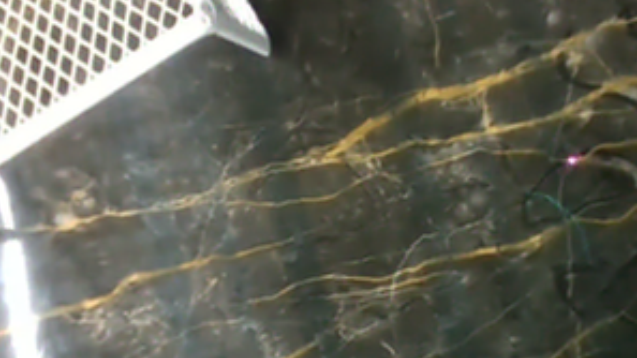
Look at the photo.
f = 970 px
The camera is separated from point (599, 266) by 266 millimetres.
The camera is separated from point (354, 93) by 278 millimetres.
Point (599, 266) and point (567, 254) are 10 millimetres apart.
The distance between the camera and point (5, 204) comes out to 296 millimetres.
A straight line from point (5, 204) to point (354, 93) would be 109 millimetres long.
